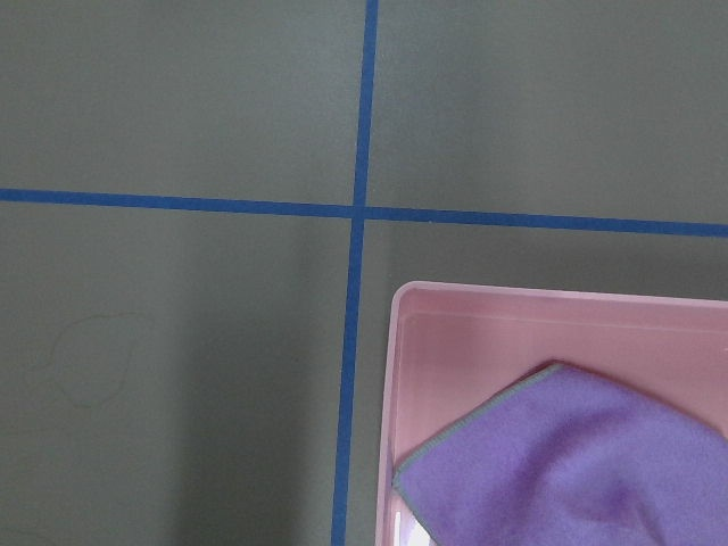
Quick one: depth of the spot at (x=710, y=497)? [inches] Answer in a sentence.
The camera is 14.9 inches from the spot at (x=710, y=497).
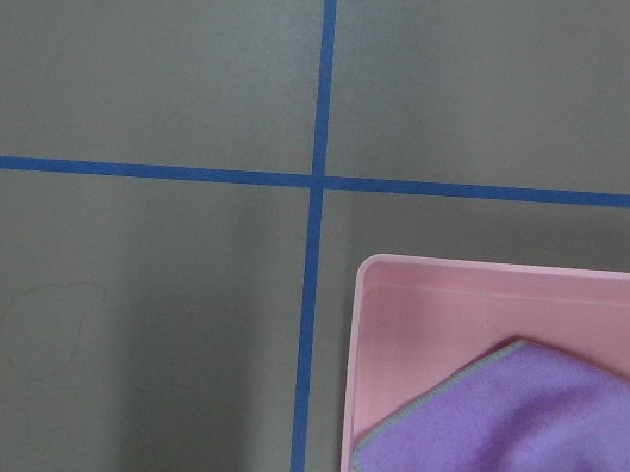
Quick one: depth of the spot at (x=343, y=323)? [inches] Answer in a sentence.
The camera is 16.1 inches from the spot at (x=343, y=323).
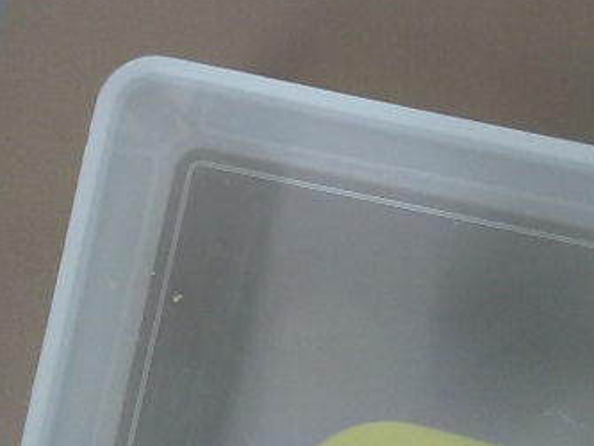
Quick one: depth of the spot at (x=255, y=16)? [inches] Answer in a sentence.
The camera is 10.1 inches from the spot at (x=255, y=16).
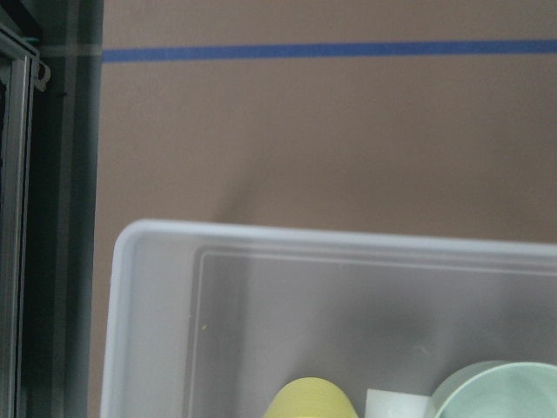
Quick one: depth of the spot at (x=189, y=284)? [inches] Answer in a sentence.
The camera is 13.0 inches from the spot at (x=189, y=284).
